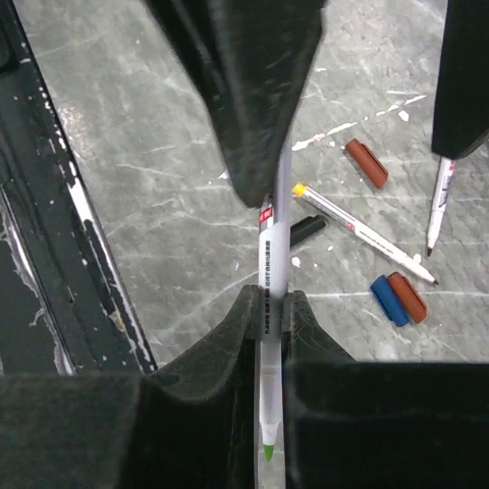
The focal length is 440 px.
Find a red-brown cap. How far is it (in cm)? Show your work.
Position in the image: (370, 165)
Edge pixels: (350, 140), (384, 182)
Apparent size = √((384 - 350)² + (182 - 140)²) = 54 px
Actual size ≈ 4.1 cm
Distance = focal length × actual size / apparent size = 440 × 4.1 / 54 = 33.4 cm
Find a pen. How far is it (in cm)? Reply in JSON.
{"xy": [305, 193], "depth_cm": 33.8}
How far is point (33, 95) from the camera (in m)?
0.347
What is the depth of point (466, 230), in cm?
34.6
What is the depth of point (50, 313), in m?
0.348
